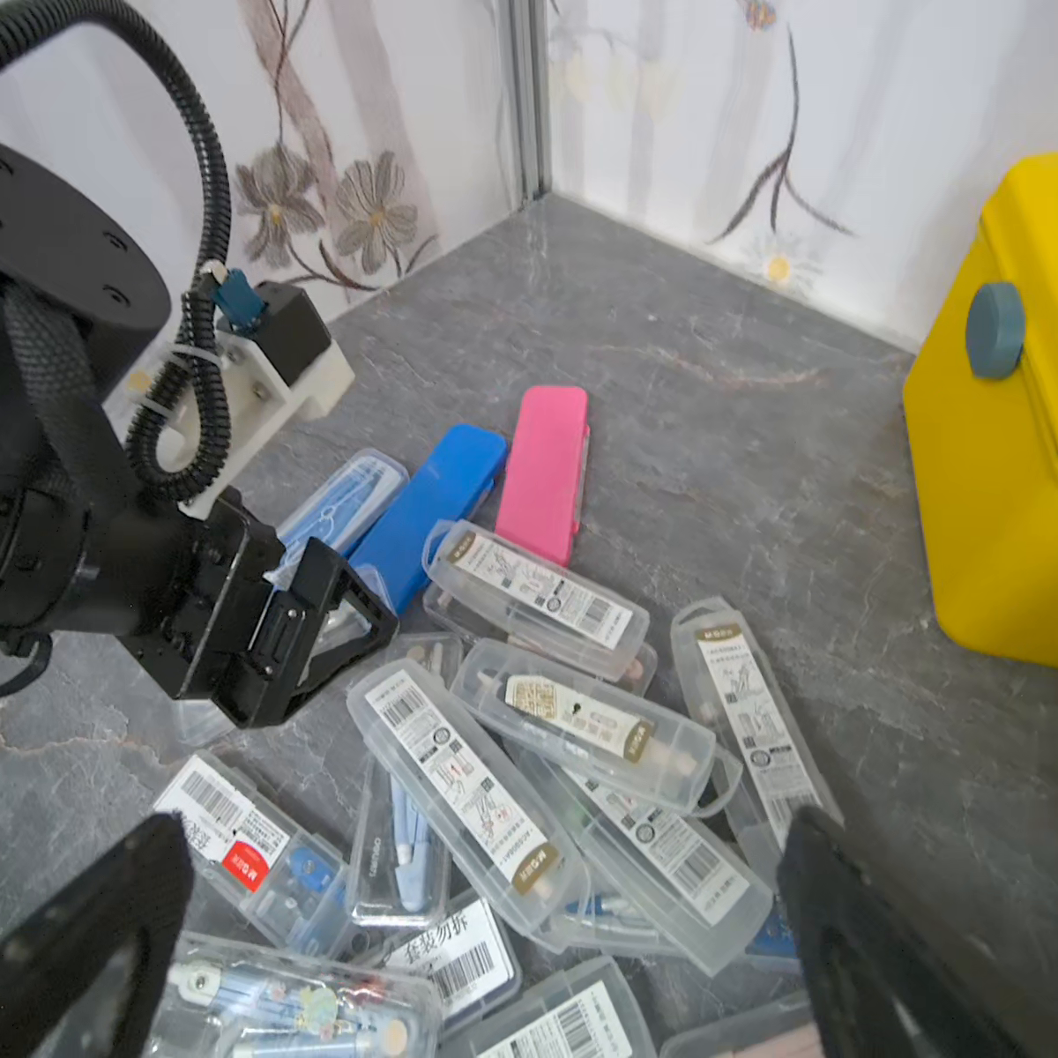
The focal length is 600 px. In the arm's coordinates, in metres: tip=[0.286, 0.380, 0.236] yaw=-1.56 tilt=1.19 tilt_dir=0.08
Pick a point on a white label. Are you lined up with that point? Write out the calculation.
White label: at (443, 943)
Going straight down, the gripper lands at: (551, 989)
Gap right in the image ≈ -0.047 m
Gap up in the image ≈ 0.016 m
Image right, in the arm's axes = (cos(yaw), sin(yaw)) = (cos(-1.56), sin(-1.56)) = (0.011, -1.000)
Image up, in the arm's axes = (-sin(yaw), cos(yaw)) = (1.000, 0.011)
Move = gap right × image right + gap up × image up = -0.047 × (0.011, -1.000) + 0.016 × (1.000, 0.011) = (0.015, 0.047) m
New position = tip + move = (0.286, 0.380) + (0.015, 0.047) = (0.301, 0.427) m
Length of the move = √(0.015² + 0.047²) = 0.049 m
Lined up (within 0.02 m)? 0.049 ≥ 0.02, so no
